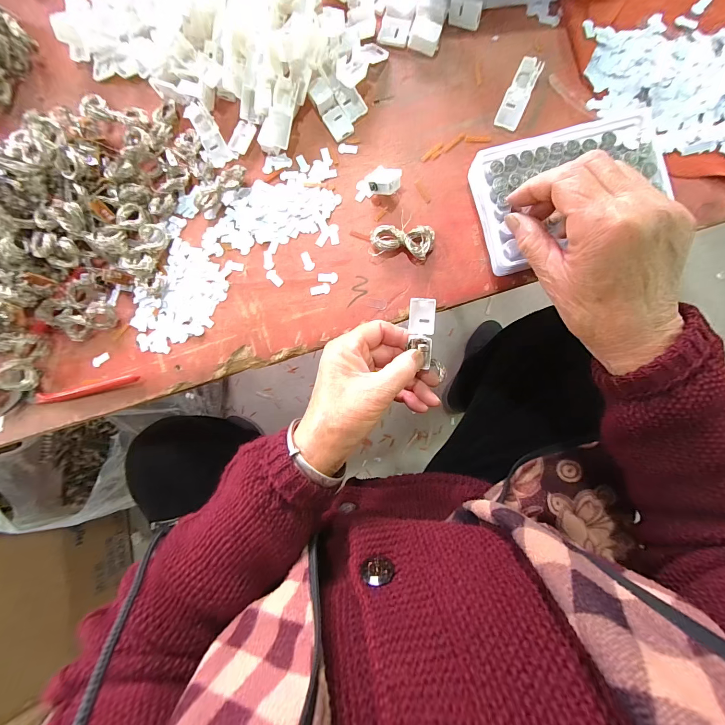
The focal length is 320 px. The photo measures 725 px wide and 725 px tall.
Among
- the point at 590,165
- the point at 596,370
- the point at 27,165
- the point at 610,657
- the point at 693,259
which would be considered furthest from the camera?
the point at 693,259

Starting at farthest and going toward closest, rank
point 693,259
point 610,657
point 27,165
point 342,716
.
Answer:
point 693,259
point 27,165
point 342,716
point 610,657

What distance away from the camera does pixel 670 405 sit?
0.199m

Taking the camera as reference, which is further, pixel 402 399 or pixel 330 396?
pixel 402 399

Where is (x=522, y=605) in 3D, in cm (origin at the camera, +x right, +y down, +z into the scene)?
(8.2, 12.5, 16.3)

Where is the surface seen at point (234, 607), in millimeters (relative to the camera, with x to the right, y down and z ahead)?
(-86, 164, 213)

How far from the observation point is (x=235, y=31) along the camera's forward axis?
27.6 cm

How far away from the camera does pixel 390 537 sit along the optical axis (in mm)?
225

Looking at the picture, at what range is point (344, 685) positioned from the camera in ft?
0.509

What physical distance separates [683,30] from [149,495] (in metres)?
0.698

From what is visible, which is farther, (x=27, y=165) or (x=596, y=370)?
(x=27, y=165)

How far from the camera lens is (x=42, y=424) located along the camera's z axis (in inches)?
12.13

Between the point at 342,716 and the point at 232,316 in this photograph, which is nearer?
the point at 342,716

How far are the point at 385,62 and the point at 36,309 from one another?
394 millimetres

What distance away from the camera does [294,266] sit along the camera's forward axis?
0.288 m

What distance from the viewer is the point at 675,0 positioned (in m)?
0.268

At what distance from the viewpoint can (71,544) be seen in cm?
70.4

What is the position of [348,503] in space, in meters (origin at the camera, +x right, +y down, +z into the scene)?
(-0.014, 0.144, 0.323)

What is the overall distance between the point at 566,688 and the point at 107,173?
47.9 cm

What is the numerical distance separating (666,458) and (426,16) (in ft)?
1.323

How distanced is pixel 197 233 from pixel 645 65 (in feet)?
1.353

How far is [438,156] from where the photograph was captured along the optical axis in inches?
11.02

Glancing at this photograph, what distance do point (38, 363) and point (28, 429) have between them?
0.067 meters
